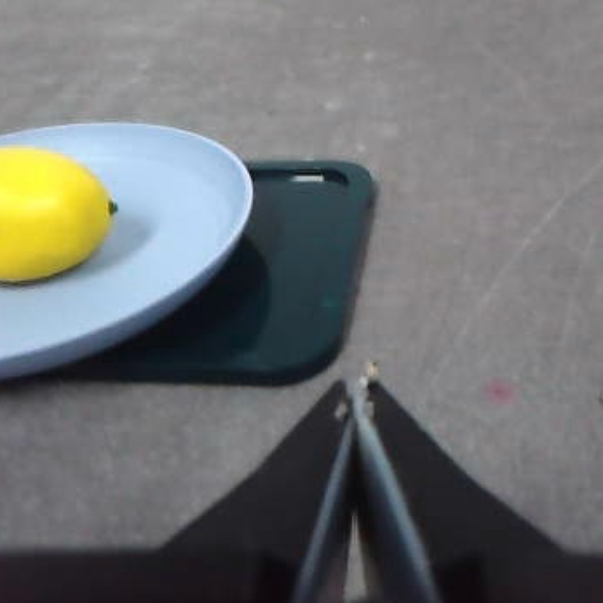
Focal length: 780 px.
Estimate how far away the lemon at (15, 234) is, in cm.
33.3
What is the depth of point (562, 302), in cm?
32.8
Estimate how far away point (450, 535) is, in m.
0.082
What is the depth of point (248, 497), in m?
0.090
